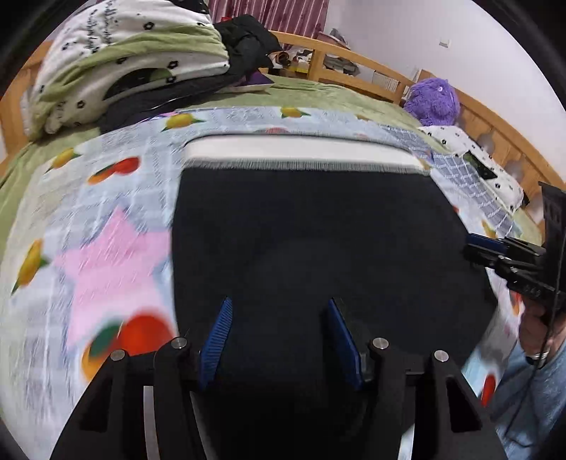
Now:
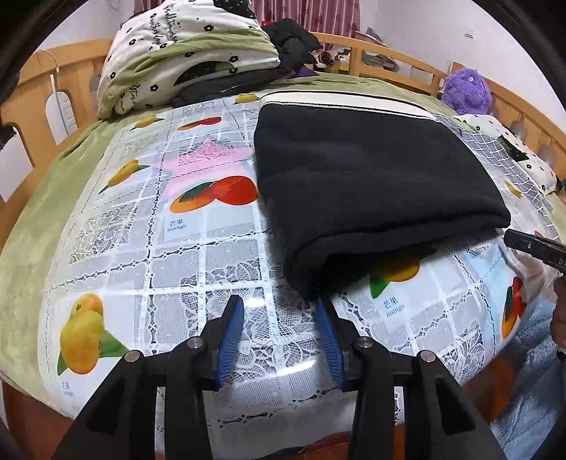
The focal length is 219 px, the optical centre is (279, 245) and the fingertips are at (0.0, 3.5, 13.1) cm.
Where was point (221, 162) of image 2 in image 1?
[128, 273]
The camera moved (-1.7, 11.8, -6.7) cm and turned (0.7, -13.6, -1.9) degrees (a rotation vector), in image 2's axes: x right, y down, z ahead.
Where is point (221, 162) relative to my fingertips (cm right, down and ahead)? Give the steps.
Same point in image 1: (128, 273)
Lens distortion: too large to triangulate
Estimated depth ≈ 23.8 cm
Right of the camera ≈ -6.9 cm
Down from the camera ≈ -9.8 cm
From the fingertips = (right, down, depth) − fingertips = (-6.9, -9.8, 23.8) − (0.0, 3.5, 13.1) = (-6.9, -13.3, 10.7) cm
If I closed now, would that point be between the fingertips? no
